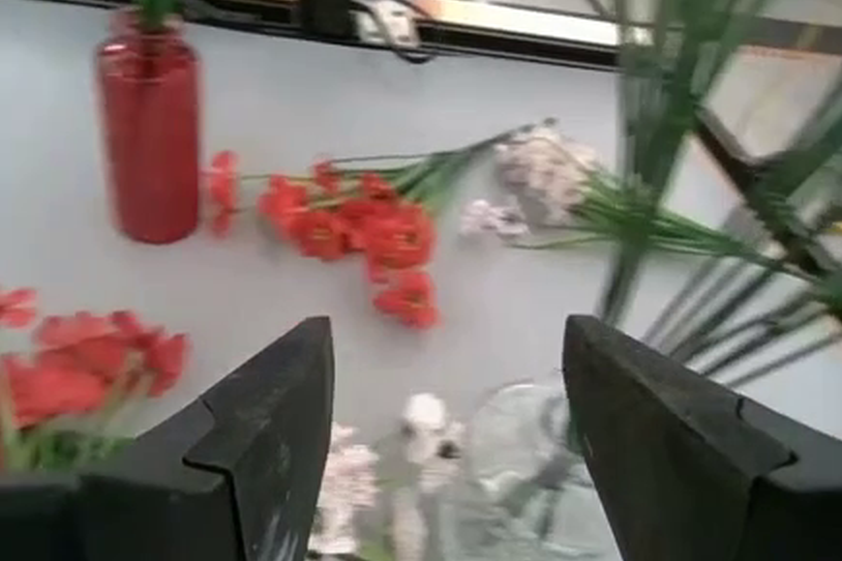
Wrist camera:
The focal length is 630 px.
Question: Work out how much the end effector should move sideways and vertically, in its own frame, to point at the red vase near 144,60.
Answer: 13.4cm to the left, then 2.9cm up

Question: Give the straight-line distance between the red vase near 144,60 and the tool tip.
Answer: 26.6cm

